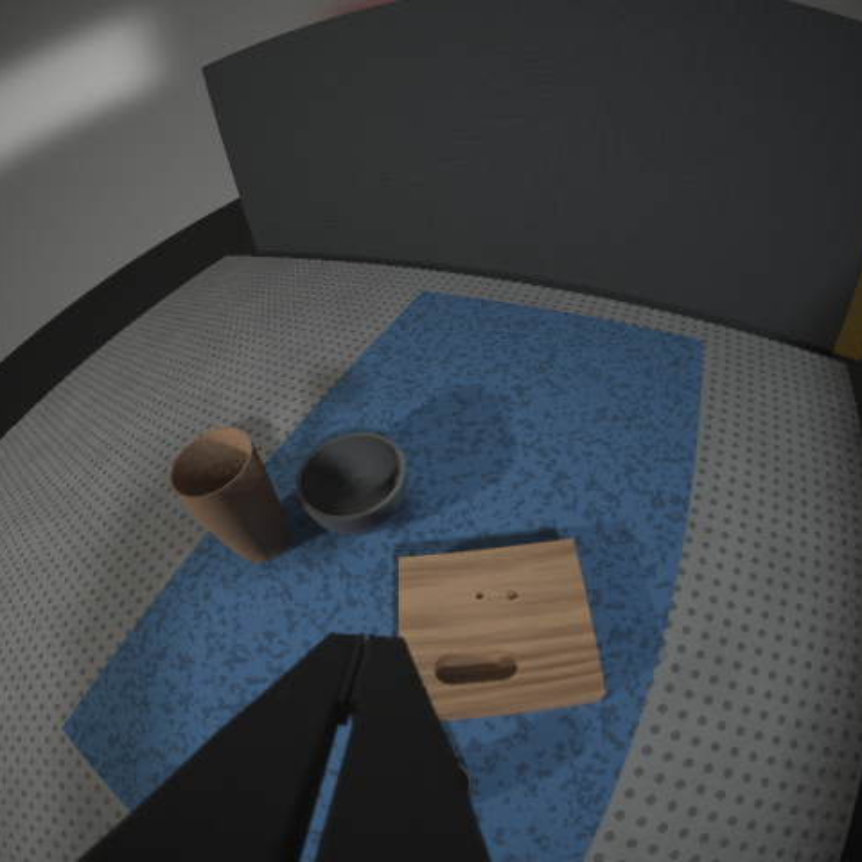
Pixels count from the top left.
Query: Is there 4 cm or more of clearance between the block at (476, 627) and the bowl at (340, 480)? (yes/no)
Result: no
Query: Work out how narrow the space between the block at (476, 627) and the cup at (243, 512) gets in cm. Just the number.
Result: 9
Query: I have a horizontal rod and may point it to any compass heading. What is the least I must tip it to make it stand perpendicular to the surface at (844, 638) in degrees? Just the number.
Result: 90
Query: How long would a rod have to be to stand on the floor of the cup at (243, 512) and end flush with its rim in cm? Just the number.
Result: 9
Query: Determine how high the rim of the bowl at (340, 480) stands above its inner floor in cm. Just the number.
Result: 4
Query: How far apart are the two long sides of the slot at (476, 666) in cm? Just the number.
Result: 2
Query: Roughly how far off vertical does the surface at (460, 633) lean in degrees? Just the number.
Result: 90
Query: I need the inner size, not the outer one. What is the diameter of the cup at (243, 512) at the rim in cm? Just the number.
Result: 6
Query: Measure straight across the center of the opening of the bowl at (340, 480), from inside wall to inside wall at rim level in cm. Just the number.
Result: 7
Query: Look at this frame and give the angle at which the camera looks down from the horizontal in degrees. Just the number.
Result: 44
